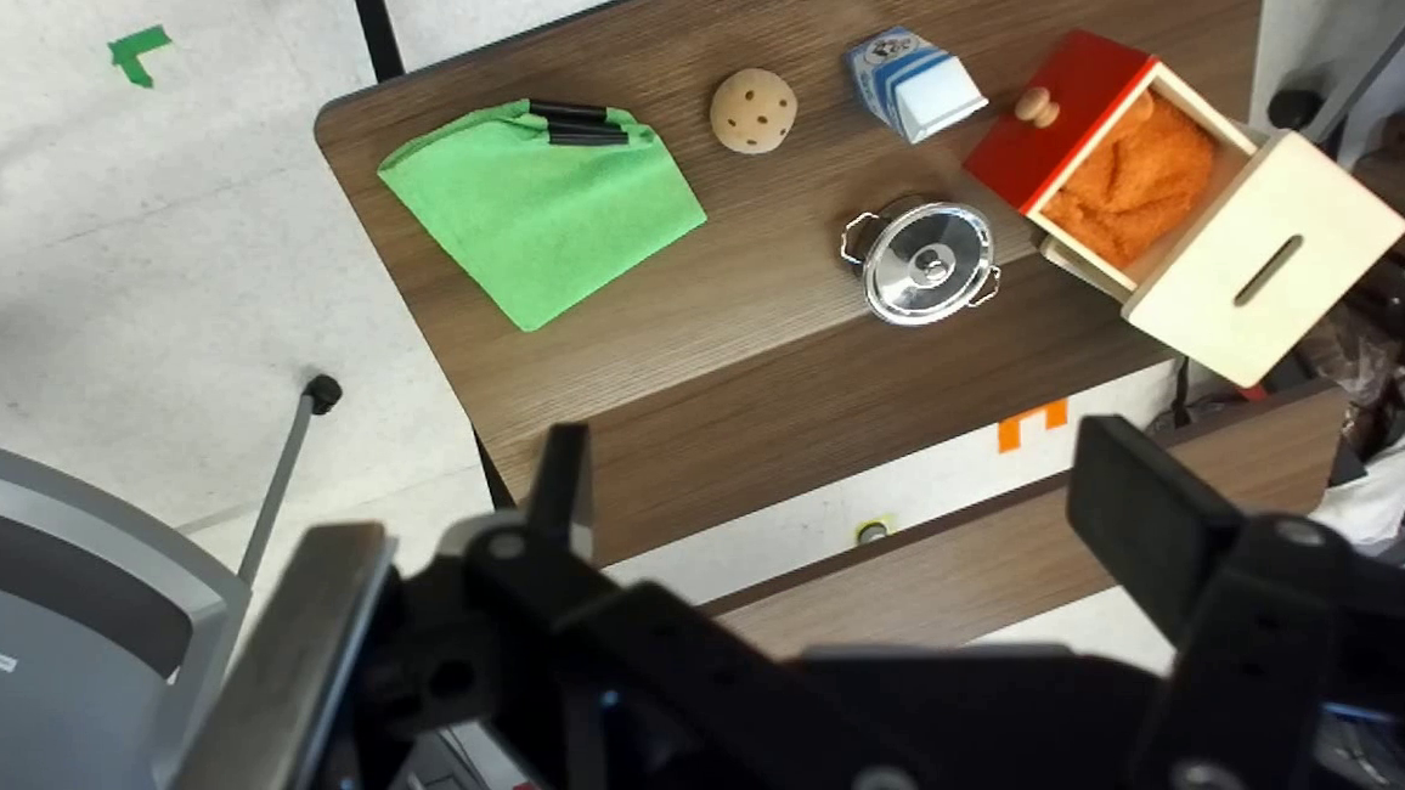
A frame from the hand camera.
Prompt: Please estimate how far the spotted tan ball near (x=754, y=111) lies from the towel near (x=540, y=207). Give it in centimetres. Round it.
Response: 15 cm

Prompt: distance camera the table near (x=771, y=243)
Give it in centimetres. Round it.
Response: Somewhere near 63 cm.

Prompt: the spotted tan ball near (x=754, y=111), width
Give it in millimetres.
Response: I'd put it at 50 mm.

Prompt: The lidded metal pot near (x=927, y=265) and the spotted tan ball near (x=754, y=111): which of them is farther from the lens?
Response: The lidded metal pot is more distant.

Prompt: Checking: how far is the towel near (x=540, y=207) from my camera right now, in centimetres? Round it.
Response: Estimated at 57 cm.

